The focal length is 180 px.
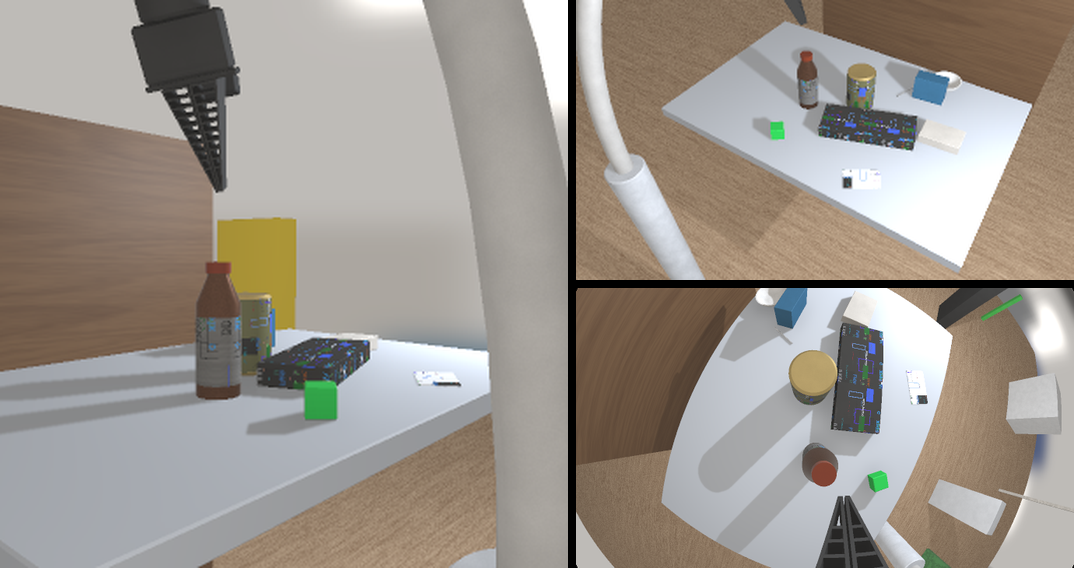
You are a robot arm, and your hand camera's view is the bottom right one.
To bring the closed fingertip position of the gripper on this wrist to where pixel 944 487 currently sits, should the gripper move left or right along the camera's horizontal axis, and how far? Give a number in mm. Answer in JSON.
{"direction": "right", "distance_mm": 1068}

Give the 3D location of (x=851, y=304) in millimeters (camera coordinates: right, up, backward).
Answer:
(64, 298, -349)

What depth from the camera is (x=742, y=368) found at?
0.34 meters

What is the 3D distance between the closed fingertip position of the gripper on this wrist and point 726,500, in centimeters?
33.7

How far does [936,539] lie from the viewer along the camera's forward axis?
141.9cm

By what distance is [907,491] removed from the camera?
1.36 metres

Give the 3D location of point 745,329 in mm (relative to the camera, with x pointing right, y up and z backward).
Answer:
(-188, 232, -342)

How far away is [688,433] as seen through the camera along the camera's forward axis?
325mm

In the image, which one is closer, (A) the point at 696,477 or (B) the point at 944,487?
(A) the point at 696,477

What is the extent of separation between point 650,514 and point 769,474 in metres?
2.05

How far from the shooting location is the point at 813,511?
14.13 inches

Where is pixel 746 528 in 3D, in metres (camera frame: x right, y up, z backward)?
(-0.185, -0.236, -0.339)

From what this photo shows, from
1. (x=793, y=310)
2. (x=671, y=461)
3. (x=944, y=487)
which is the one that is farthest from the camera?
(x=944, y=487)

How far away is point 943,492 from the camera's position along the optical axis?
1261mm

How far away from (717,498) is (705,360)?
1.989 feet

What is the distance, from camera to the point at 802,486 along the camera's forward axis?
1.171 ft

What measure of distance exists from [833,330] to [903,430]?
28.6cm

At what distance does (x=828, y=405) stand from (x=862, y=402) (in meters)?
0.07

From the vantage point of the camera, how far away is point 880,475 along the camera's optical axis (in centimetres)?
34.9

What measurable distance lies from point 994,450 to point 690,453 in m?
2.84

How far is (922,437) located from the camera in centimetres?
39.3

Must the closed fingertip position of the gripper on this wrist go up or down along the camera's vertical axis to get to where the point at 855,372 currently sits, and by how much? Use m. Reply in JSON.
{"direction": "up", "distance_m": 0.168}

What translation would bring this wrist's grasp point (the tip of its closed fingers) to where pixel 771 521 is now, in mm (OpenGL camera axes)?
(-133, -153, -226)

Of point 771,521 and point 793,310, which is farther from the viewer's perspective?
point 771,521

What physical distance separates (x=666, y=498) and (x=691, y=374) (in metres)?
0.50

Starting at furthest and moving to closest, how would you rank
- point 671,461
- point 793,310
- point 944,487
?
point 944,487 > point 671,461 > point 793,310

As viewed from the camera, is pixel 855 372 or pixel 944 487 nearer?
pixel 855 372
